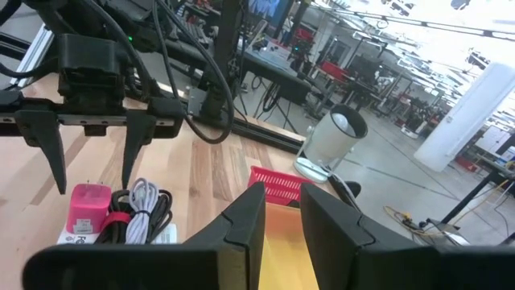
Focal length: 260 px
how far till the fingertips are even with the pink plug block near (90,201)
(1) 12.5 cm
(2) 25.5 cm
1
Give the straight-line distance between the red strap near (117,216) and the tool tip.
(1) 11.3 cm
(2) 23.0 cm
2
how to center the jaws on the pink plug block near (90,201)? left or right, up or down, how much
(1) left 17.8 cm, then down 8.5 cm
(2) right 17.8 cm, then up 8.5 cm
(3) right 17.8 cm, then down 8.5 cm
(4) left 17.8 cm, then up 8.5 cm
1
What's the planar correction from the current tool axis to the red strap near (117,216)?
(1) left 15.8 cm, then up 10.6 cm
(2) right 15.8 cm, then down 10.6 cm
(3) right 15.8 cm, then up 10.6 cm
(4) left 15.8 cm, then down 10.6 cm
4
